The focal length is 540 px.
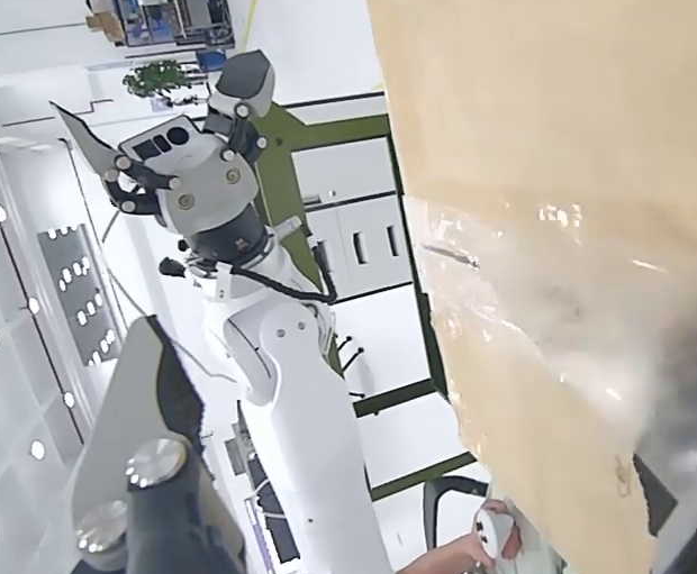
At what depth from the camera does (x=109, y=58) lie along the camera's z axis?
580.9 centimetres

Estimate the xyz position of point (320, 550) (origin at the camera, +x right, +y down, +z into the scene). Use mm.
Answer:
(-28, 238, 492)

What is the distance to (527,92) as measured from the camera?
12.8 centimetres

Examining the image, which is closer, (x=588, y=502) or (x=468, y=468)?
(x=588, y=502)

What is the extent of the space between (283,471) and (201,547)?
43.0 cm

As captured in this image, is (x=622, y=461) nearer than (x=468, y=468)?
Yes

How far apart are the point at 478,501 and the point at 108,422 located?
1040mm

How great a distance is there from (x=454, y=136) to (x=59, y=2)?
22.008ft

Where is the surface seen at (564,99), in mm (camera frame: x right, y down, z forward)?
(48, -43, 115)

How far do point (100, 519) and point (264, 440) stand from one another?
42.4 centimetres

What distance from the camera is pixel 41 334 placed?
282.28 inches

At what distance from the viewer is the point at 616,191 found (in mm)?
108

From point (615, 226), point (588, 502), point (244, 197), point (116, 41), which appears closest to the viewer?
point (615, 226)

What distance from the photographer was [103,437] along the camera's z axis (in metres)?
0.100

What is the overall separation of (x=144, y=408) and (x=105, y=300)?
7562 millimetres

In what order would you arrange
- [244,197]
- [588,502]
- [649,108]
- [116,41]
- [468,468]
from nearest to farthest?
[649,108] → [588,502] → [244,197] → [468,468] → [116,41]

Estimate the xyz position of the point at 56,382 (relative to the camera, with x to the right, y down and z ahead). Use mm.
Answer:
(-3542, 1170, 7245)

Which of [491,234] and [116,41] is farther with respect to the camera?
[116,41]

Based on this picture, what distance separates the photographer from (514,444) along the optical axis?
0.214 metres

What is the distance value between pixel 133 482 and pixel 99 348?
774.7cm

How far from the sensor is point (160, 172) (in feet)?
1.262

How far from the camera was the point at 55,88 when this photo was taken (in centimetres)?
655.3

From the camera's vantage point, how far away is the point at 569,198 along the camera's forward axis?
125 mm
